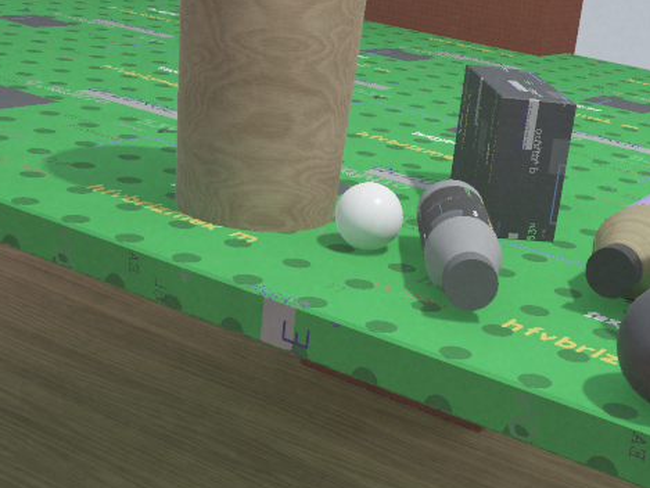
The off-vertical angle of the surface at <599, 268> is 0°.
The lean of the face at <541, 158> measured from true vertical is 0°.
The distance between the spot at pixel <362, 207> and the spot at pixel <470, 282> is 5 inches.
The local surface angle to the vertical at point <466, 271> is 0°.
